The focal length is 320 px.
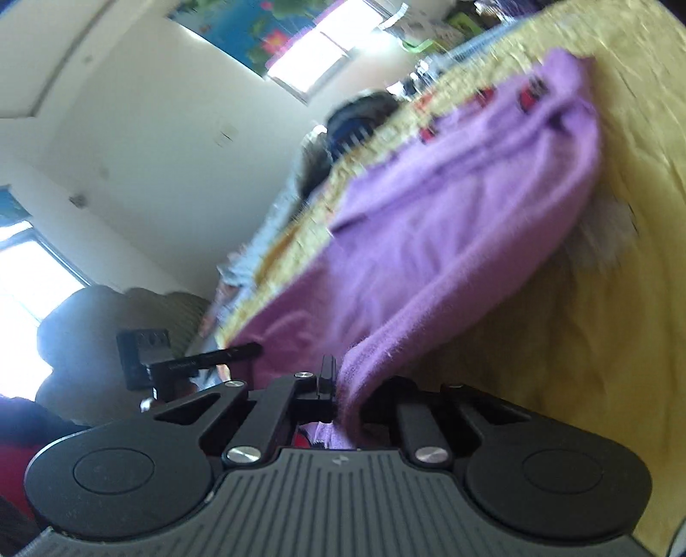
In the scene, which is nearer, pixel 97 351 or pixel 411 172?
pixel 411 172

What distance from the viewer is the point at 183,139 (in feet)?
6.91

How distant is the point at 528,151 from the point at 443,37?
7.325ft

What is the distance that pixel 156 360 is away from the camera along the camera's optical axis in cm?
36.8

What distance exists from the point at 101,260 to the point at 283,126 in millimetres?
1780

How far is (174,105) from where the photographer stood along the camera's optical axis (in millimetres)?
1977

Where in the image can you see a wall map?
[257, 30]

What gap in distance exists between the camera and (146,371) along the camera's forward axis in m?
0.36

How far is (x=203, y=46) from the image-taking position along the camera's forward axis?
5.966 feet

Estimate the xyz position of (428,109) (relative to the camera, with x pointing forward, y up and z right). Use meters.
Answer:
(0.653, 0.424, 0.211)

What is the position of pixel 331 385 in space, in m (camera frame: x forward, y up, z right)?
(0.098, -0.031, -0.002)

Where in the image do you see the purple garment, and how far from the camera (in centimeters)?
(450, 223), 30.0 centimeters

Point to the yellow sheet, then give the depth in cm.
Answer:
(578, 342), 13.4 cm

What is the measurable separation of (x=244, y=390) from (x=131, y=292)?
2.24 metres

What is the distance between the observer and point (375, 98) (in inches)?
37.77

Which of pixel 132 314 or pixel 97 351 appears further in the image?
pixel 132 314

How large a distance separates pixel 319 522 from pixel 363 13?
300.0 centimetres

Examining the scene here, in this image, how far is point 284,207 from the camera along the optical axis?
1459 millimetres

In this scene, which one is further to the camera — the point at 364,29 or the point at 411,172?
the point at 364,29

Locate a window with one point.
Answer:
(325, 46)

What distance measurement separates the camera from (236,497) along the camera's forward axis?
4.3 centimetres
